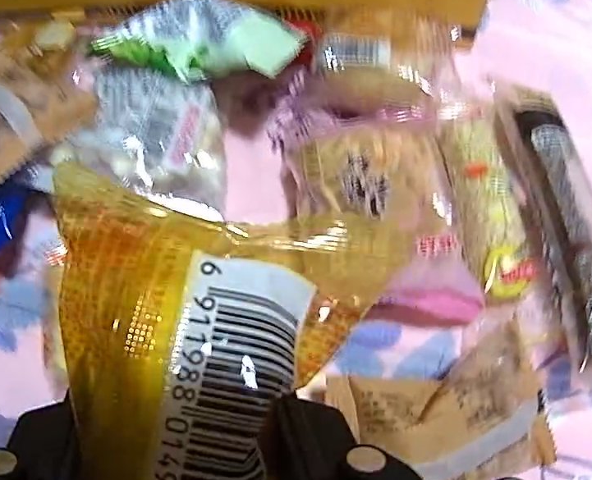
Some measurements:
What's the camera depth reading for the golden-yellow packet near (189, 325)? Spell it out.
Eight centimetres
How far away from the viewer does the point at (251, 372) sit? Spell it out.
Eight centimetres
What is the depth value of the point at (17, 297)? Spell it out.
Twenty centimetres
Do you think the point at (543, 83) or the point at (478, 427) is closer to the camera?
The point at (478, 427)
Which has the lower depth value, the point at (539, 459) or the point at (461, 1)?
The point at (539, 459)
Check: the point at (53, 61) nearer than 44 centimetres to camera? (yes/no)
Yes
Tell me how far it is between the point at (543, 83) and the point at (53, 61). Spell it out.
Thirty centimetres
